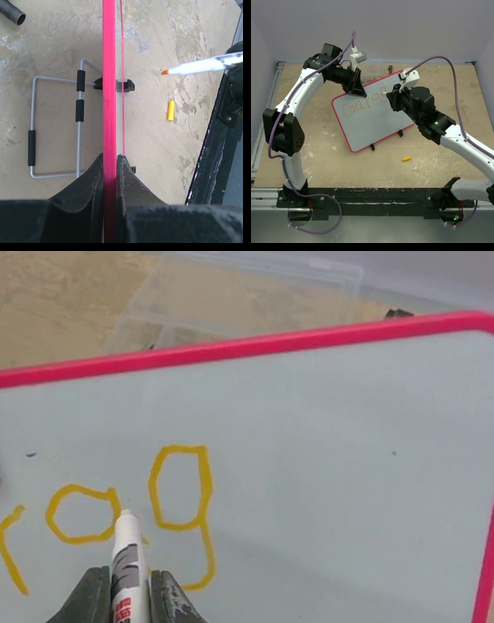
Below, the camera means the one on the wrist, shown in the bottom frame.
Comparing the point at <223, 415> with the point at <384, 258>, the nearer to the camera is the point at <223, 415>.
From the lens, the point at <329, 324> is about 55.5 cm away.
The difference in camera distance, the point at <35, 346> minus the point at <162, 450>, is 32.3 cm.
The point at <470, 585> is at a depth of 25.1 cm.
